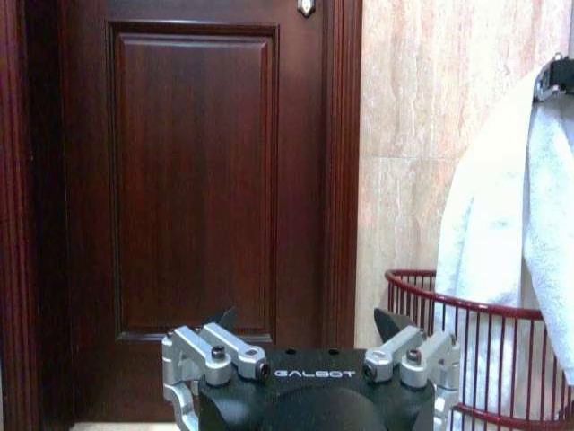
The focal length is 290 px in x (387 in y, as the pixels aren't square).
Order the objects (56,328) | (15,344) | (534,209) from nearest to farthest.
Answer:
1. (534,209)
2. (15,344)
3. (56,328)

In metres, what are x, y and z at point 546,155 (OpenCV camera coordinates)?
(0.404, -0.072, 0.460)

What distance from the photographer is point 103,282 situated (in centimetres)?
78.3

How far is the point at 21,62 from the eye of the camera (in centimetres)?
64.3

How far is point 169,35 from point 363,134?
535 mm

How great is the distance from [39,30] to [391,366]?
36.41 inches

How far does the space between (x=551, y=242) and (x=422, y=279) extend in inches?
10.24

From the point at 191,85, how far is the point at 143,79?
123 millimetres

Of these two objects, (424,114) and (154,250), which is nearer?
(424,114)

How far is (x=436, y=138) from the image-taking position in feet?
2.257

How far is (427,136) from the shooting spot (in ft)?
2.254

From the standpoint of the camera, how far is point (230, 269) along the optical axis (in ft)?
2.607

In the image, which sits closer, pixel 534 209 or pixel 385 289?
pixel 534 209

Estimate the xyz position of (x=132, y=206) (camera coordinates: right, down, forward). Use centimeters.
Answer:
(-42.4, -2.2, 77.6)

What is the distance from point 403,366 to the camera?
0.423 ft

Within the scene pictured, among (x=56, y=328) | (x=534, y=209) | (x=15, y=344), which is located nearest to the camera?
(x=534, y=209)

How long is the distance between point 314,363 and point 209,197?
0.692m

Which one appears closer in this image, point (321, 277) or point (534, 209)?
point (534, 209)

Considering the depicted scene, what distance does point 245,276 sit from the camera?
79.6 centimetres

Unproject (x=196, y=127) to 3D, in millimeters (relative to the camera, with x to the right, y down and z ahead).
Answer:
(-250, -177, 771)

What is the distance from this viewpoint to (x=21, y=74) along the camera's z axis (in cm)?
64.4

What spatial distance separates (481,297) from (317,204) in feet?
1.330

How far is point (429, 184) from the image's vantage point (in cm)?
69.2
